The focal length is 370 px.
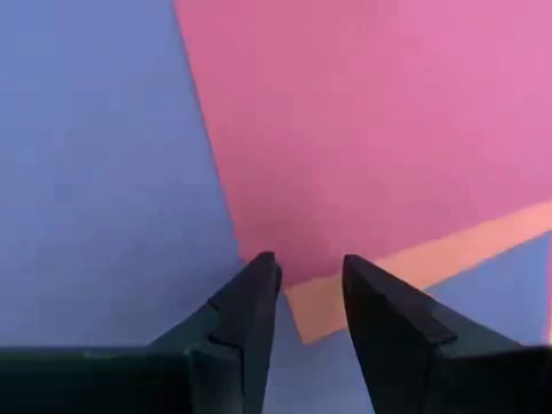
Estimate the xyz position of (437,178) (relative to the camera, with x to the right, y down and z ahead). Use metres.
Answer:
(0.057, -0.010, 0.131)

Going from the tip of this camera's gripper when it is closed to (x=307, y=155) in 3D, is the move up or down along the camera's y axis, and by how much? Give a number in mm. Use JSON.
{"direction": "up", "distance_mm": 36}

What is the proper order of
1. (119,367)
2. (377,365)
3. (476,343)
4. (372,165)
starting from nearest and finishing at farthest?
(119,367) < (476,343) < (377,365) < (372,165)

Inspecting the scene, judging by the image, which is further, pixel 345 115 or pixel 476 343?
pixel 345 115

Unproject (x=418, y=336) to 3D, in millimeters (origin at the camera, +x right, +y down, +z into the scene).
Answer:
(24, 22, 62)

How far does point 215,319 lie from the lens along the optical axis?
67 millimetres

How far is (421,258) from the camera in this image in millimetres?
127

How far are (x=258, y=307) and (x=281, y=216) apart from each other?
47mm

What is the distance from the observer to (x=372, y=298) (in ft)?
0.269

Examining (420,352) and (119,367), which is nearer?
(119,367)

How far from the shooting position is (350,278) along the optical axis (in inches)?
3.80

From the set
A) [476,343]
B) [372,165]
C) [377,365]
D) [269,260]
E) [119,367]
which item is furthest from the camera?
[372,165]

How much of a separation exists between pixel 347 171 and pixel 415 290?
52 mm

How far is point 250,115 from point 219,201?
0.028m

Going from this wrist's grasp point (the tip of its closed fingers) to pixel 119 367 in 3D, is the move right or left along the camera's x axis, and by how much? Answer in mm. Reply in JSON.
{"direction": "left", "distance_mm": 25}

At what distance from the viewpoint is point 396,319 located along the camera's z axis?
0.231 feet

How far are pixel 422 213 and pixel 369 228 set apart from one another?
0.020 meters

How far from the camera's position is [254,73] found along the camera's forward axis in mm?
113

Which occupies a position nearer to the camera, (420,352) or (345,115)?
(420,352)

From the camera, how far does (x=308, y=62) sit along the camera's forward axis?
0.117 metres

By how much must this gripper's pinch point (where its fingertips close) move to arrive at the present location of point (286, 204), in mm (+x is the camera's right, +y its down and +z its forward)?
(-7, -21, 9)

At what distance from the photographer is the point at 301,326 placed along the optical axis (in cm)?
12.2

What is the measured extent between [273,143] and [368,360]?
67 mm

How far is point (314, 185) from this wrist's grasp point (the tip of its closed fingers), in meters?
0.029

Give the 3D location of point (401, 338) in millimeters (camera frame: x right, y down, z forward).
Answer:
(23, 24, 68)

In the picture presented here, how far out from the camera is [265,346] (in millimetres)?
83
